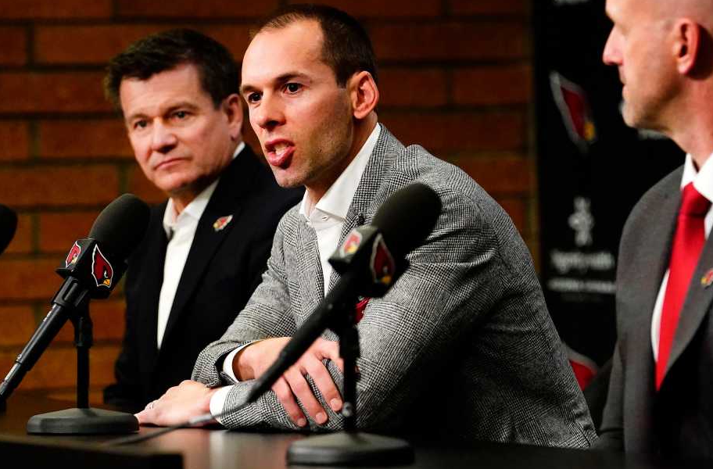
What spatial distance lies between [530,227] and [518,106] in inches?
14.8

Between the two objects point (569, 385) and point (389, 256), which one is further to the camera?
point (569, 385)

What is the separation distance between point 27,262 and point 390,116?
3.90ft

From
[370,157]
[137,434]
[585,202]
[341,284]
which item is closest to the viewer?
[341,284]

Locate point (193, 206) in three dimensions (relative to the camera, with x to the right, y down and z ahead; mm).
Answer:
(-427, -73, 7685)

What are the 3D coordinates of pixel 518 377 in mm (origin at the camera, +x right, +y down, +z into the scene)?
(297, 263, 5368)

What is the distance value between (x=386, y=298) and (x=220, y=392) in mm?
436

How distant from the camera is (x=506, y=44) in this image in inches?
356

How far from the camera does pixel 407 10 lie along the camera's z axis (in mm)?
8994

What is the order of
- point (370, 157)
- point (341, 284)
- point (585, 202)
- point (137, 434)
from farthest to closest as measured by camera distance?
point (585, 202)
point (370, 157)
point (137, 434)
point (341, 284)

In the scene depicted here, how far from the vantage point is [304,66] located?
5846 mm

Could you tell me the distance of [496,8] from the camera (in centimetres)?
903

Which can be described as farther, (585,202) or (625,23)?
(585,202)

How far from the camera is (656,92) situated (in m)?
4.13

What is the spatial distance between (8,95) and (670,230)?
463cm

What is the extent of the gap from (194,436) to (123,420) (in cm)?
19

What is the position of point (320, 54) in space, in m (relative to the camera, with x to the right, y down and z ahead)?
(-0.07, -0.36, 5.90)

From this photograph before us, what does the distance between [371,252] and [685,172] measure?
629 millimetres

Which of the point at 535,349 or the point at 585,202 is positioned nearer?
the point at 535,349

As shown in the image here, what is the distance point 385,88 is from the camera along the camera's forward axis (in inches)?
353

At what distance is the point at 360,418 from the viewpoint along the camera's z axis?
496cm

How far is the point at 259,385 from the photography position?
373cm

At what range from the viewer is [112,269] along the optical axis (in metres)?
4.69
